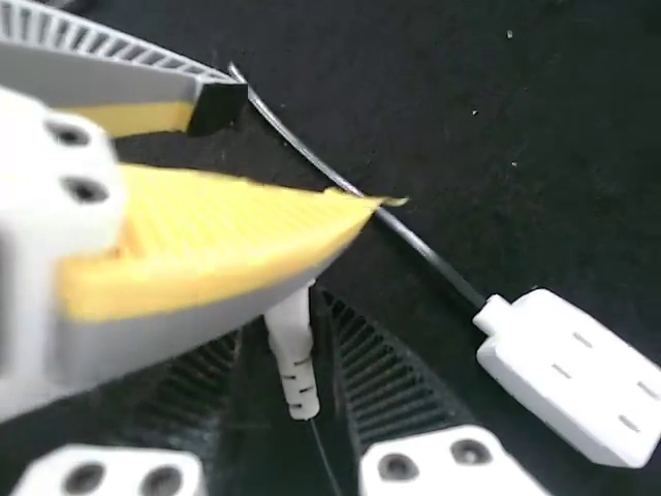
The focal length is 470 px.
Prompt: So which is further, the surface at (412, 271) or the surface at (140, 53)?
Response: The surface at (412, 271).

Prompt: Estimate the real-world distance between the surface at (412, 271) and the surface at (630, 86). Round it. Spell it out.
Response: Twelve centimetres.

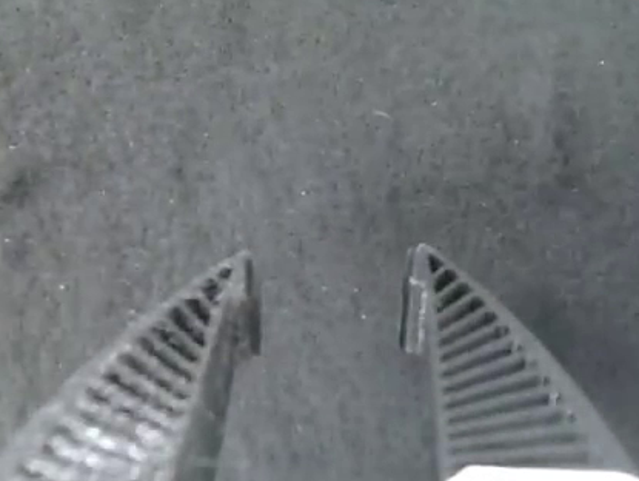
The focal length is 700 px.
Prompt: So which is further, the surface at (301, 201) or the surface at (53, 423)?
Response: The surface at (301, 201).

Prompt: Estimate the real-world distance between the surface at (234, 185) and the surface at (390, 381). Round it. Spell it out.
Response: Five centimetres.

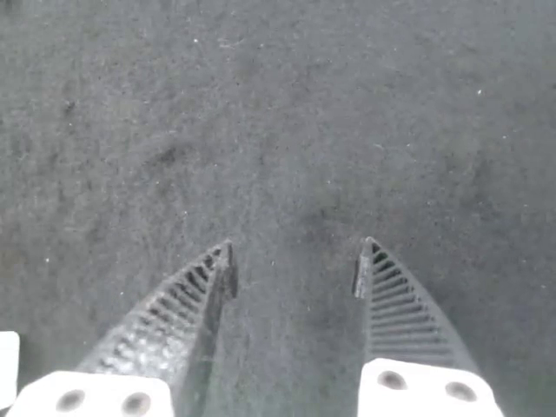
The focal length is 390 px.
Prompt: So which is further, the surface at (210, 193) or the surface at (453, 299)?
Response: The surface at (210, 193).

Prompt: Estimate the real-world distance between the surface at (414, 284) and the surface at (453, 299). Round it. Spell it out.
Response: Five centimetres.

